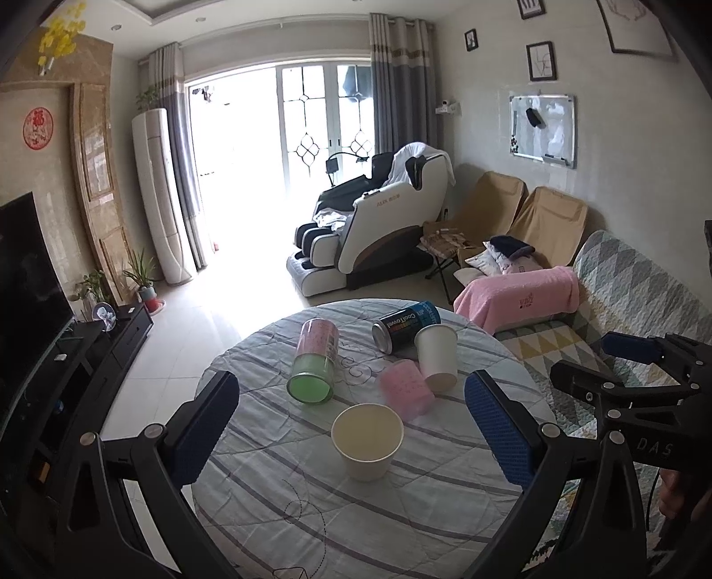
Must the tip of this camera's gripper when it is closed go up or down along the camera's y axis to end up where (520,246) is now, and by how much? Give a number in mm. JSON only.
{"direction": "up", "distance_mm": 283}

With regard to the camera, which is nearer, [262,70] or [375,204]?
[375,204]

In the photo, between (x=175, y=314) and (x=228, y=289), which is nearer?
(x=175, y=314)

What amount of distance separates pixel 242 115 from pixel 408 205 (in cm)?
205.6

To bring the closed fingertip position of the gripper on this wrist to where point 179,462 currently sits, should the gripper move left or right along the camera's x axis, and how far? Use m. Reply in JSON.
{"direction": "left", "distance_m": 0.049}

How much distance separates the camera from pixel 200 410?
0.075 m

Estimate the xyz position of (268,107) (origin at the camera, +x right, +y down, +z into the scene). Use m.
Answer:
(-0.842, -1.913, 2.266)

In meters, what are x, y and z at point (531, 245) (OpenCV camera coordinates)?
(1.046, -0.275, 1.318)

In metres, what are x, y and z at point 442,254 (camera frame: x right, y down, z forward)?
(0.582, -0.243, 1.644)

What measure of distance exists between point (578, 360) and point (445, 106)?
7.400 feet

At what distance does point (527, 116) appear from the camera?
112.9 centimetres

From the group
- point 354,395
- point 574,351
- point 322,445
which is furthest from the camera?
point 574,351

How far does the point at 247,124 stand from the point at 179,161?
0.837 m

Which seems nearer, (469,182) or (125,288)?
(125,288)

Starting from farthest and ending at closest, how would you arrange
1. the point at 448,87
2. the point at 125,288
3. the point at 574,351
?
the point at 448,87 → the point at 125,288 → the point at 574,351

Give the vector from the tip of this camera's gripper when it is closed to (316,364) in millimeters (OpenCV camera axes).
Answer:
(-45, 61, 230)

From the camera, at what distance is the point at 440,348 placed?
0.380m

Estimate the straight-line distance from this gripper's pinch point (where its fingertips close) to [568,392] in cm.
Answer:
12.6

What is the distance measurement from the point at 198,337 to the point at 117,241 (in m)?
1.096

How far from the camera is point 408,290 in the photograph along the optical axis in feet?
6.370

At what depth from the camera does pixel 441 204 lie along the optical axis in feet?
6.571

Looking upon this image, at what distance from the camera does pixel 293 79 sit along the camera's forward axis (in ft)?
6.747

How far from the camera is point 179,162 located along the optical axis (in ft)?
6.544

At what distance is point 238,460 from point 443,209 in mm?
2747

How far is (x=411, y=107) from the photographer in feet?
7.017

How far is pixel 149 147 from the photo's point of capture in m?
1.616

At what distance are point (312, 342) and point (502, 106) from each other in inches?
80.39
